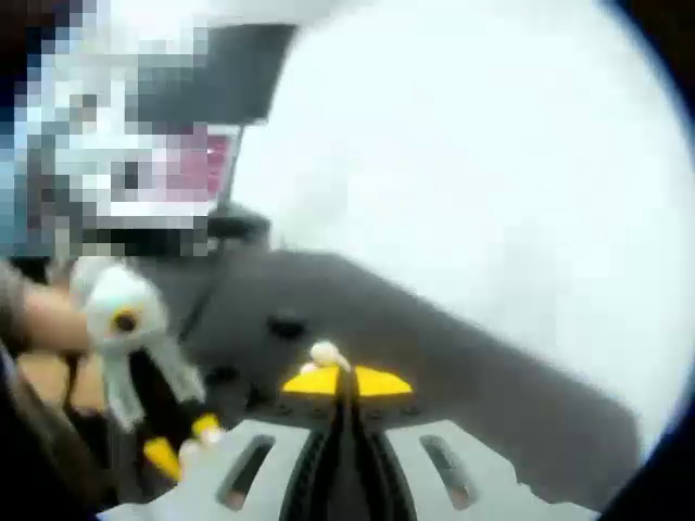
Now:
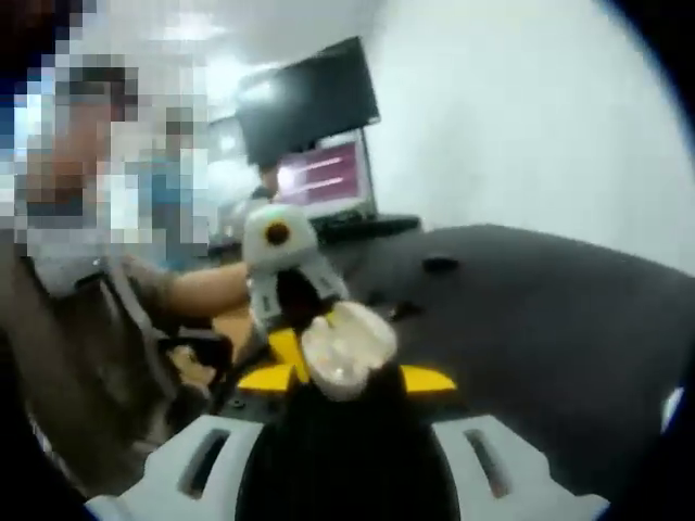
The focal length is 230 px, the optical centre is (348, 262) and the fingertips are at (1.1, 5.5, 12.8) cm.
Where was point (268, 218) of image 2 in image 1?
[121, 308]
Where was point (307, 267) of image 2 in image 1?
[157, 351]
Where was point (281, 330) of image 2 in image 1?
[153, 442]
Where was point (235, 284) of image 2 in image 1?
[78, 329]
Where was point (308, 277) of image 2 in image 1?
[159, 364]
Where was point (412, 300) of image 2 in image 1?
[260, 381]
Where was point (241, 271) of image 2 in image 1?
[82, 320]
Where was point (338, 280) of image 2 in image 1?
[193, 375]
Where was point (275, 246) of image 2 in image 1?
[125, 332]
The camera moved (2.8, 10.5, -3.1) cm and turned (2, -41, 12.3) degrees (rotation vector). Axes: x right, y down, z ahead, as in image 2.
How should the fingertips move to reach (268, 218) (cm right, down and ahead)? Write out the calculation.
Match in image 1: (121, 308)
Lens distortion: too large to triangulate
Depth ≈ 20.6 cm
Right of the camera ≈ -7.5 cm
Down from the camera ≈ -4.2 cm
Offset = (right, down, depth) - fingertips = (-7.5, -4.2, 20.6) - (1.1, 5.5, 12.8) = (-8.6, -9.7, 7.8) cm
Would closing now pinch that exact spot? no
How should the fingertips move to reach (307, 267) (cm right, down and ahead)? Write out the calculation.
Match in image 1: (157, 351)
Lens distortion: too large to triangulate
Depth ≈ 23.8 cm
Right of the camera = (x - centre x) * depth / focal length = (307 - 348) * 23.8 / 230 = -4.2 cm
Down from the camera = (y - centre y) * depth / focal length = (267 - 262) * 23.8 / 230 = 0.5 cm
Offset = (right, down, depth) - fingertips = (-4.2, 0.5, 23.8) - (1.1, 5.5, 12.8) = (-5.3, -5.0, 11.0) cm
Would closing now pinch that exact spot? no
